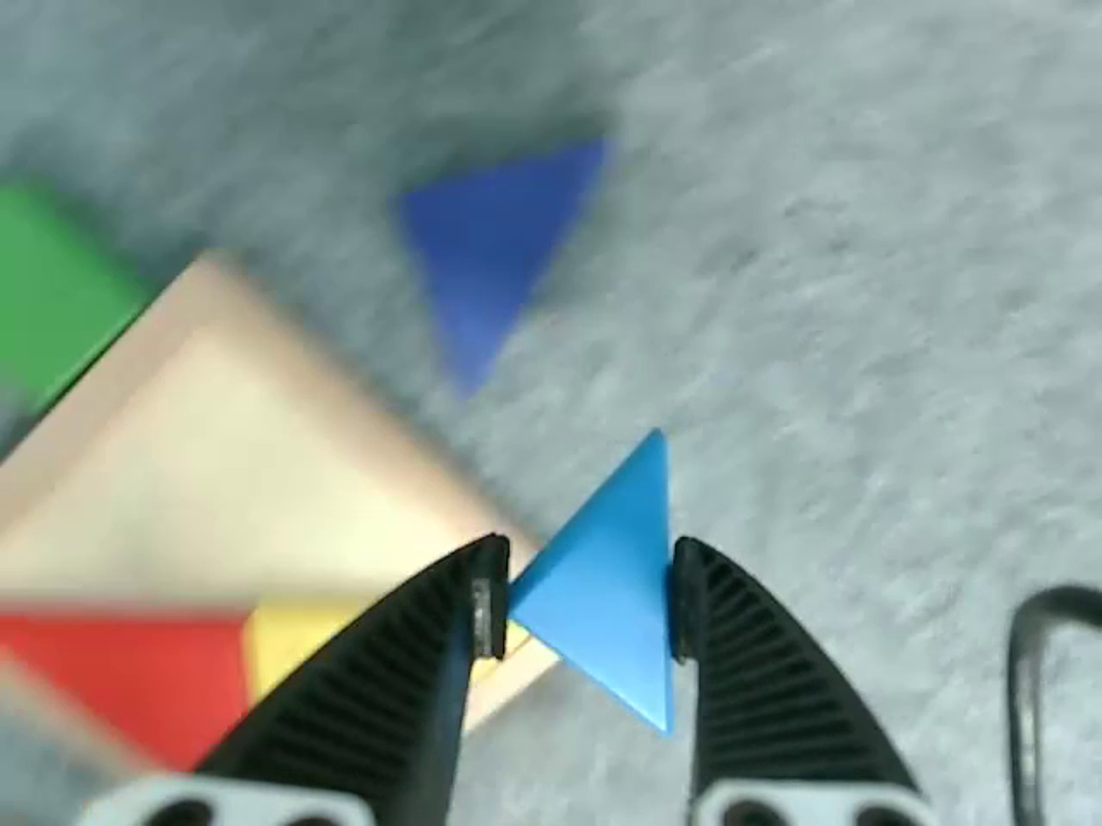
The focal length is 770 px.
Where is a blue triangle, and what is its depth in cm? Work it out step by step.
Location: (591, 594)
Opposite edges: (513, 584), (665, 581)
Size in pixels = sqrt((665 - 513)**2 + (584 - 581)**2) = 152 px
Physical size ~ 2.2 cm
Distance = focal length * physical size / size in pixels = 770 * 2.2 / 152 = 11.1 cm
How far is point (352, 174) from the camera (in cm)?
16.7
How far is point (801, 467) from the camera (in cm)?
18.8
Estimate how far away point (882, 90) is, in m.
0.166
